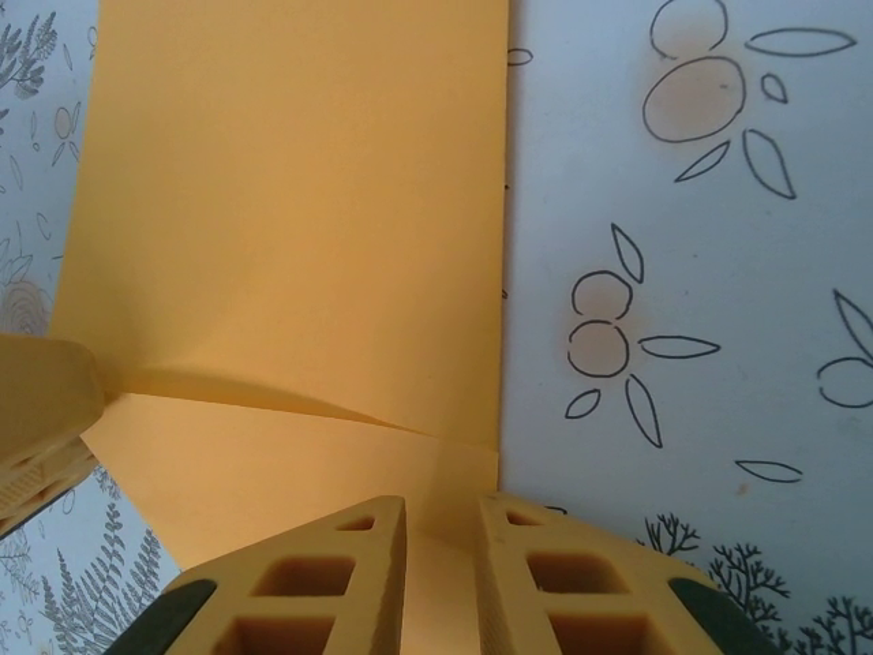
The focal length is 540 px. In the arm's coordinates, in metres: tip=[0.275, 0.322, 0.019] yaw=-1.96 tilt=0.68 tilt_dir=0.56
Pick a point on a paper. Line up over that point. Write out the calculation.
Paper: at (287, 242)
Where the gripper would land: (451, 515)
Error right in the picture ≈ -0.037 m
Error up in the picture ≈ 0.050 m
Picture right, in the arm's axes = (cos(yaw), sin(yaw)) = (cos(-1.96), sin(-1.96)) = (-0.379, -0.925)
Picture up, in the arm's axes = (-sin(yaw), cos(yaw)) = (0.925, -0.379)
Move = error right × picture right + error up × picture up = -0.037 × (-0.379, -0.925) + 0.050 × (0.925, -0.379) = (0.060, 0.015) m
Goal = tip + move = (0.275, 0.322) + (0.060, 0.015) = (0.335, 0.337) m
Length of the move = √(0.060² + 0.015²) = 0.062 m
Lined up before the move (within 0.02 m)? 0.062 ≥ 0.02, so no
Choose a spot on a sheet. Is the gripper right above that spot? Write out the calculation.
Sheet: at (689, 388)
Where the gripper would land: (451, 515)
Error right in the picture ≈ 0.038 m
Error up in the picture ≈ 0.026 m
Picture right, in the arm's axes = (cos(yaw), sin(yaw)) = (cos(-1.96), sin(-1.96)) = (-0.379, -0.925)
Picture up, in the arm's axes = (-sin(yaw), cos(yaw)) = (0.925, -0.379)
Move = error right × picture right + error up × picture up = 0.038 × (-0.379, -0.925) + 0.026 × (0.925, -0.379) = (0.010, -0.045) m
Goal = tip + move = (0.275, 0.322) + (0.010, -0.045) = (0.285, 0.277) m
Length of the move = √(0.010² + (-0.045)²) = 0.046 m
Lined up (within 0.02 m)? 0.046 ≥ 0.02, so no
